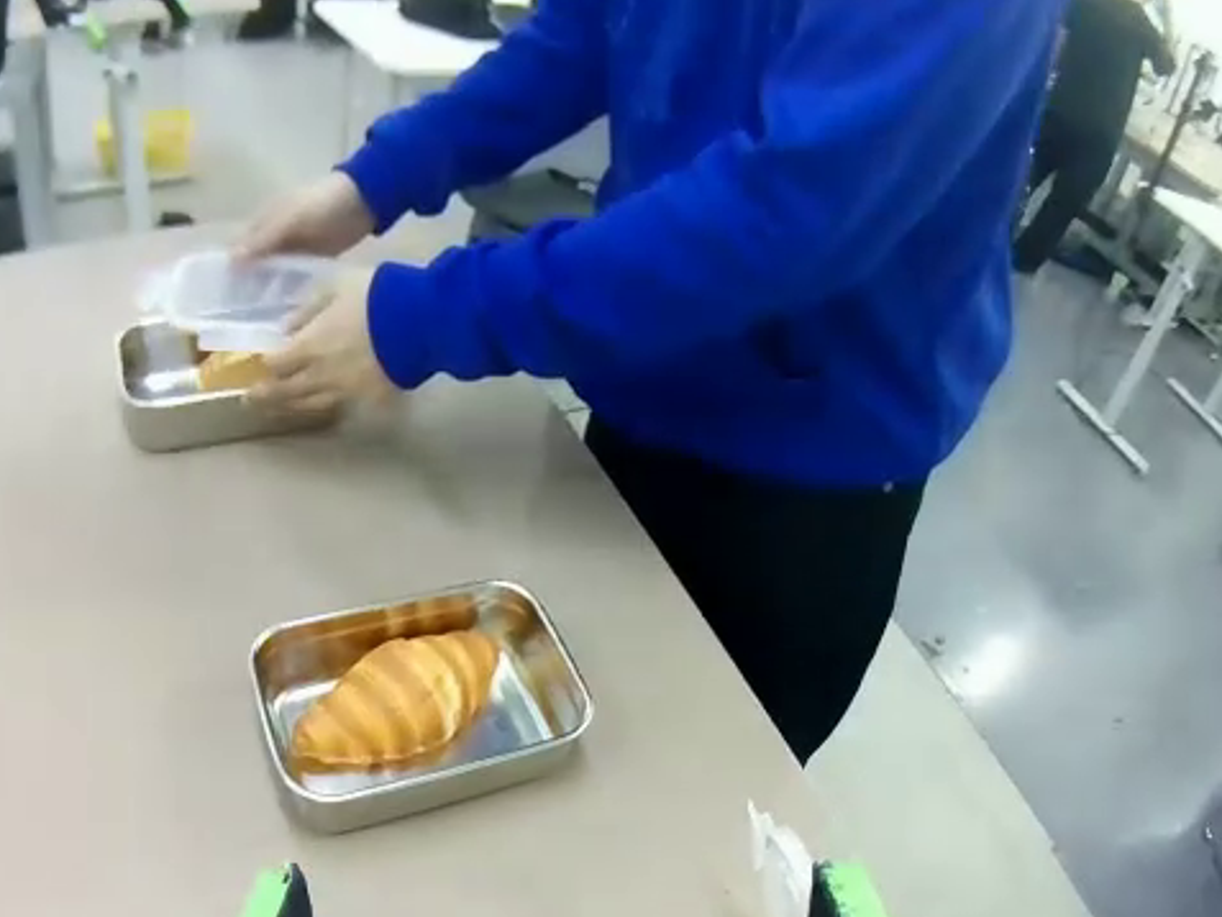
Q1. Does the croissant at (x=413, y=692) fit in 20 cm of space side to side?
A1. Yep.

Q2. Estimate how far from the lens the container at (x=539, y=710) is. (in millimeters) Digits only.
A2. 592

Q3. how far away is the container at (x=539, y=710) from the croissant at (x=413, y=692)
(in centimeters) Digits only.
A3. 9.3

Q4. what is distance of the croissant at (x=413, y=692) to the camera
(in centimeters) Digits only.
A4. 54.0

